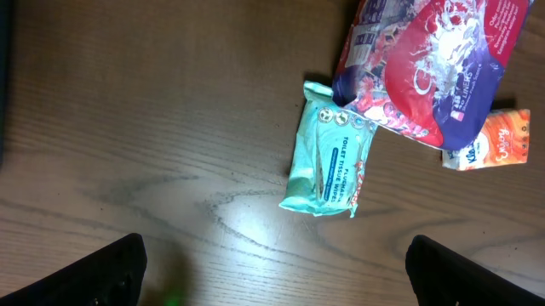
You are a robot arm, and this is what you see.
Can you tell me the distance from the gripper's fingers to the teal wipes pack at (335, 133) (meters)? 0.169
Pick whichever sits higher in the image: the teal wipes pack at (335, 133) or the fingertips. the teal wipes pack at (335, 133)
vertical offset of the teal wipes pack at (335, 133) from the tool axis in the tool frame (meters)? down 0.020
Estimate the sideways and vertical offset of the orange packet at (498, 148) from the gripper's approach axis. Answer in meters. right 0.213, then down 0.038
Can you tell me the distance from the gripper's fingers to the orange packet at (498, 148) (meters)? 0.272
